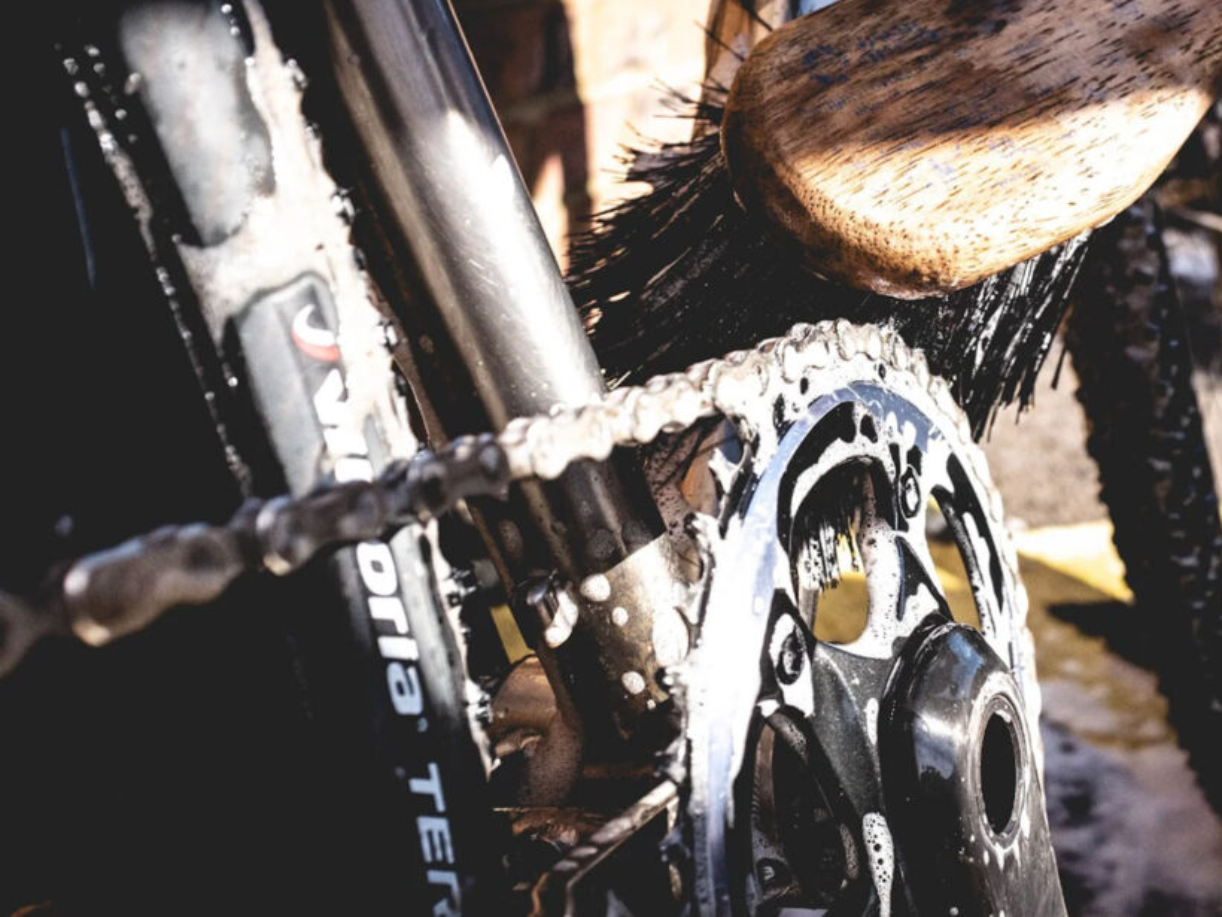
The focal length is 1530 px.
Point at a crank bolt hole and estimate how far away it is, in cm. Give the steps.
Location: (999, 773)
Opposite edges: (999, 714), (999, 835)
Apparent size = 835 - 714 = 121 px
Physical size ≈ 2.5 cm
Depth = focal length · physical size / apparent size = 1530 · 2.5 / 121 = 31.6 cm
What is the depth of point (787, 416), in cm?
27.6
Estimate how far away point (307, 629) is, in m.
0.25
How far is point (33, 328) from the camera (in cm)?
26.4
